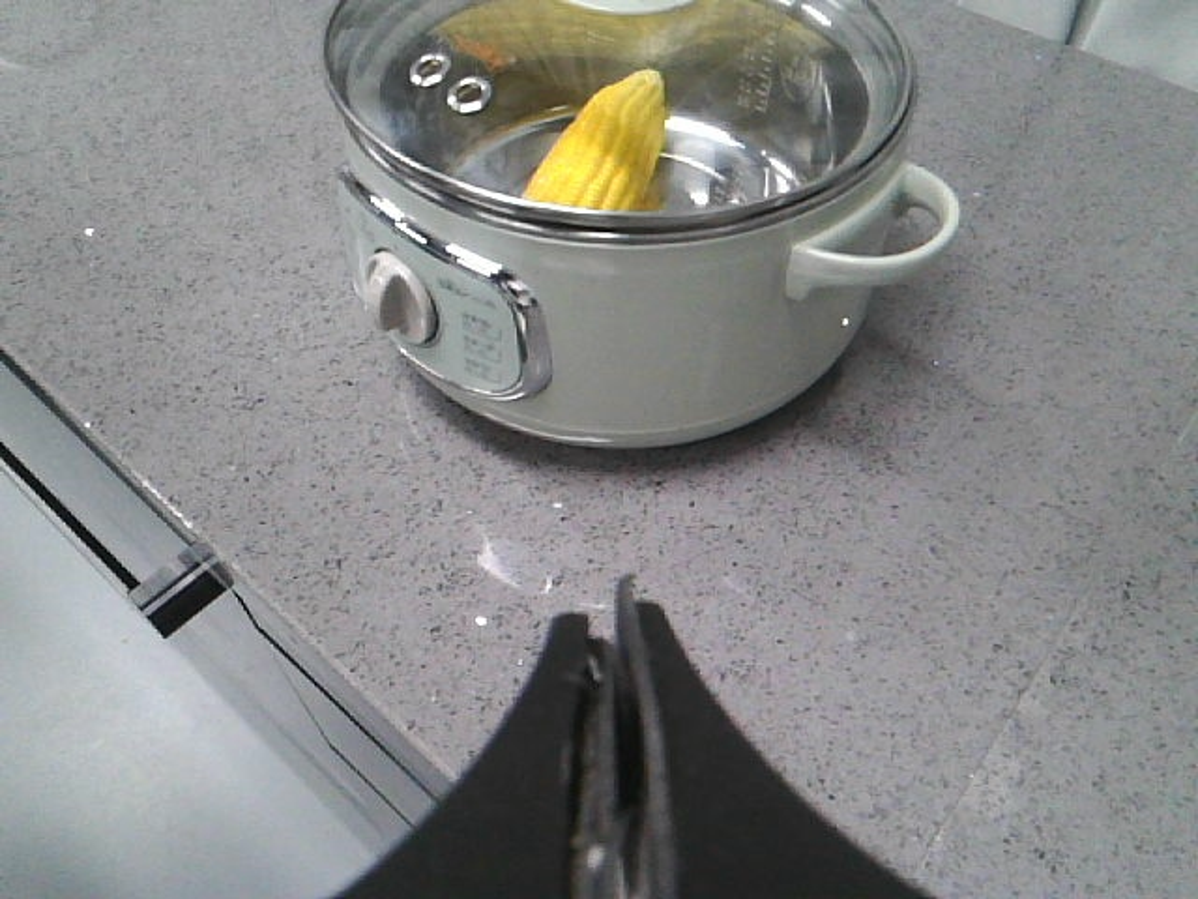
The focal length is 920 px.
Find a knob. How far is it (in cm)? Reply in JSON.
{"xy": [397, 300], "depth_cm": 36.3}
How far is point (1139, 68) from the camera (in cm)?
63.2
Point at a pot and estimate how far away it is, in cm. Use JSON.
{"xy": [656, 326], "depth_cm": 34.1}
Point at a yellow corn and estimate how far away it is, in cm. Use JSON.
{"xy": [601, 163], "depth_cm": 41.1}
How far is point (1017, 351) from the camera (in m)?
0.465
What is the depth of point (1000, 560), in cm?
38.9
